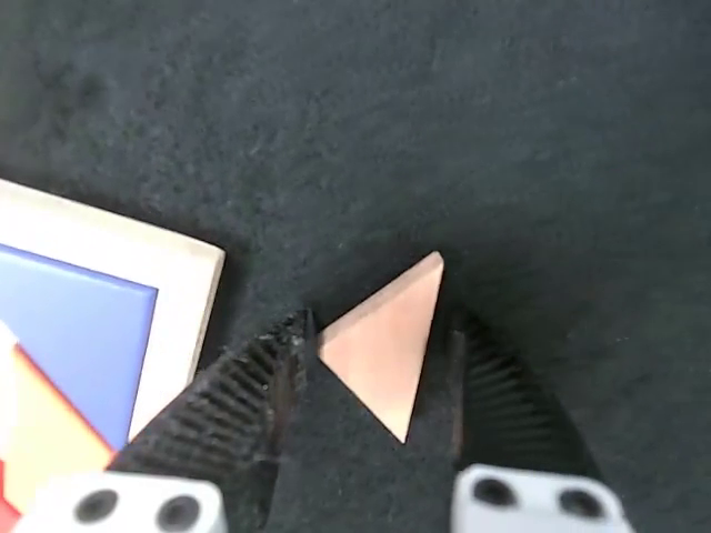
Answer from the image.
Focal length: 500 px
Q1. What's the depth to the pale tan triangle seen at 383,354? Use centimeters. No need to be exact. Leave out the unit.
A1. 12

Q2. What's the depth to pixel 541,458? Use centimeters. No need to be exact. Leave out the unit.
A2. 8

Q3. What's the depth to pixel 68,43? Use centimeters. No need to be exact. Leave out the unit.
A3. 10

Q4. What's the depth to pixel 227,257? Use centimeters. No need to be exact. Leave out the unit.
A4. 11

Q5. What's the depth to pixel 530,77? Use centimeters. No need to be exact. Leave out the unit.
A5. 10

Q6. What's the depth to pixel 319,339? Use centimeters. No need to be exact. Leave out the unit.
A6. 12

